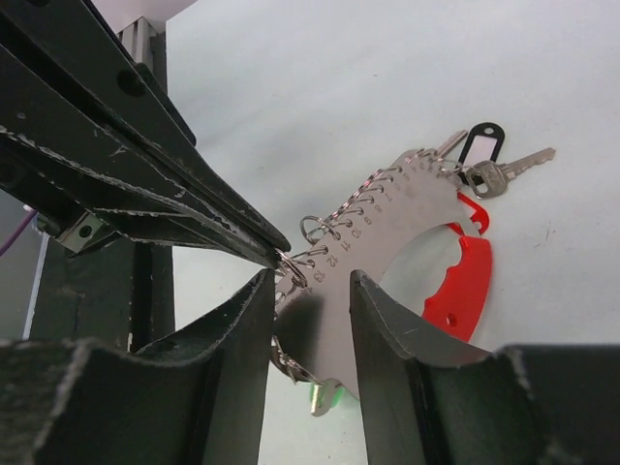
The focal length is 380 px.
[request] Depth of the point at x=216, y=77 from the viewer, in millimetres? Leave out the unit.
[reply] 422
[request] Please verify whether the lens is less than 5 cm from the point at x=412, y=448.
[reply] No.
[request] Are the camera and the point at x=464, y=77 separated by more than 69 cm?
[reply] No.
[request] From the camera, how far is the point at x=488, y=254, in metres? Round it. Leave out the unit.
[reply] 0.21
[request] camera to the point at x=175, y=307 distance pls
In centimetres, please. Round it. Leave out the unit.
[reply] 30
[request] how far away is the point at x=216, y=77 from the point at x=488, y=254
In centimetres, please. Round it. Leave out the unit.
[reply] 35
